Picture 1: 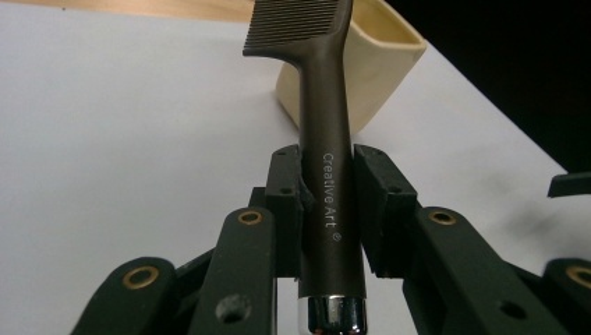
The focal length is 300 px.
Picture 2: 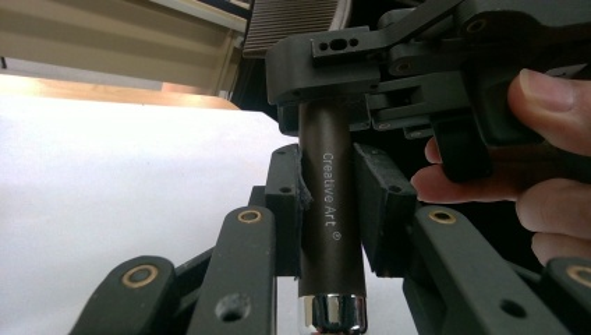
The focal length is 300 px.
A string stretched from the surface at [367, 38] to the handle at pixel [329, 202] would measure 1.9 inches.
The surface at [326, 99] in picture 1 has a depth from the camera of 4.1 inches.
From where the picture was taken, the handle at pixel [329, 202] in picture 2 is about 3.5 inches away.
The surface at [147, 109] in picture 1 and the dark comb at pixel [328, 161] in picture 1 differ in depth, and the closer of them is the dark comb at pixel [328, 161] in picture 1.
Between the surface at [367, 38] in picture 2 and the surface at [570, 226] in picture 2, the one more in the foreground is the surface at [367, 38] in picture 2.
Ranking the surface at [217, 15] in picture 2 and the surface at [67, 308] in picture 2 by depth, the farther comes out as the surface at [217, 15] in picture 2.
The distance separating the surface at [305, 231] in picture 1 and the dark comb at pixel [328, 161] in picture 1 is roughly 0.9 inches.
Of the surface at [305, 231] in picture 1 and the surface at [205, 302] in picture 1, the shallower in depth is the surface at [205, 302] in picture 1.
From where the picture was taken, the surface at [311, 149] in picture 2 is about 3.9 inches away.
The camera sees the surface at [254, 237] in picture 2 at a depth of 2.6 inches.
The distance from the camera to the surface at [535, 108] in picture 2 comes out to 3.8 inches.
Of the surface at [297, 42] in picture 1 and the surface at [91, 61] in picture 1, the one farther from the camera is the surface at [91, 61] in picture 1.
